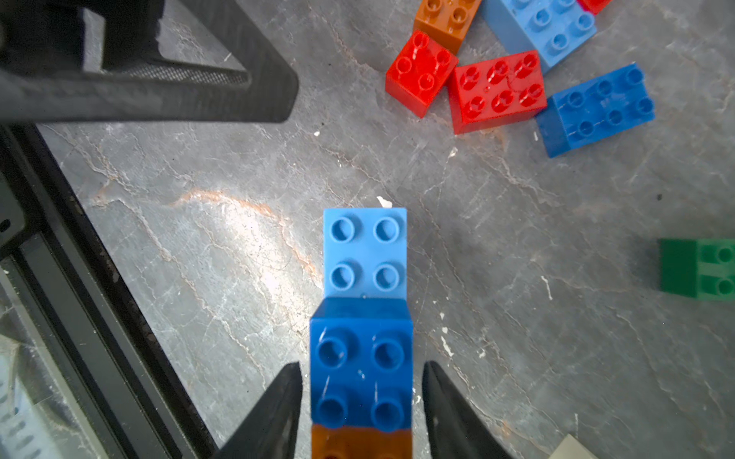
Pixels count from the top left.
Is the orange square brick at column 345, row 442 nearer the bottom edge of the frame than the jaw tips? yes
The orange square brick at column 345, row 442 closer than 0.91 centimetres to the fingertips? no
